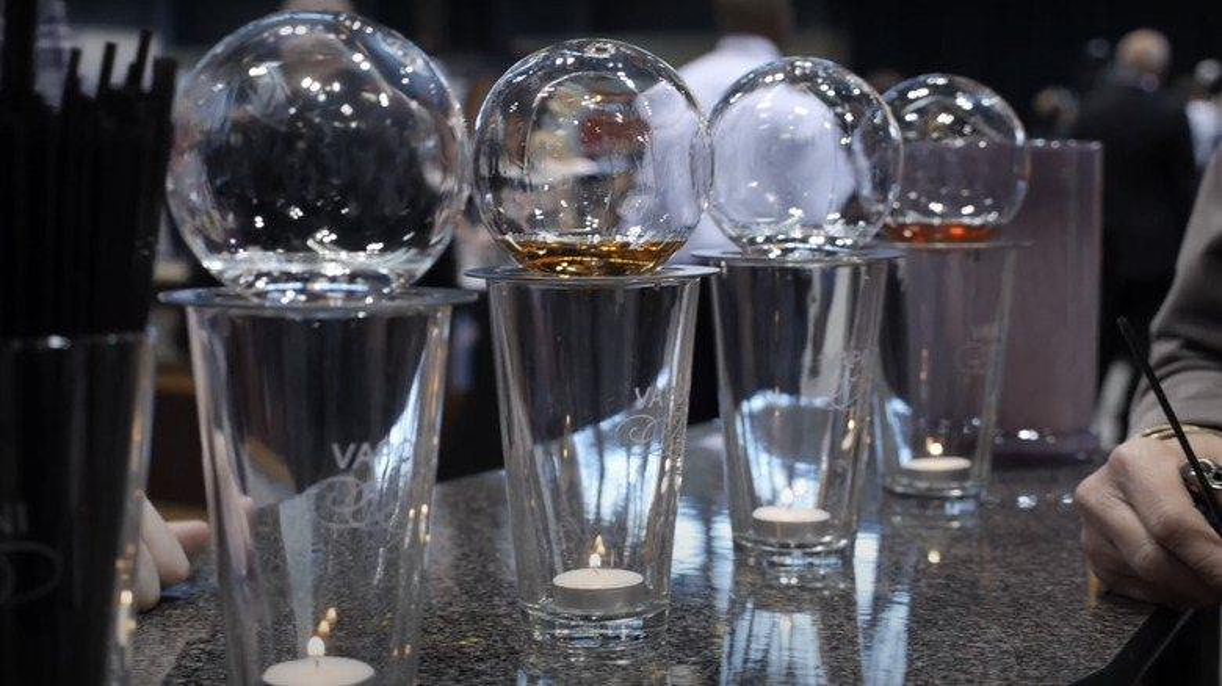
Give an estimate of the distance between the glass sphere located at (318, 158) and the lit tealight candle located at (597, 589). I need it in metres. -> ~0.235 metres
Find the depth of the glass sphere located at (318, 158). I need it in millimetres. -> ~868 millimetres
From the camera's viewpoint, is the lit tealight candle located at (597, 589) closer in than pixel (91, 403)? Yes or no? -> No
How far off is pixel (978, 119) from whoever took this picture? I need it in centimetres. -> ~140.1 centimetres
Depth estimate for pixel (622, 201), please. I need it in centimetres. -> ~99.2 centimetres
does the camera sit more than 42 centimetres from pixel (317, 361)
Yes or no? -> Yes
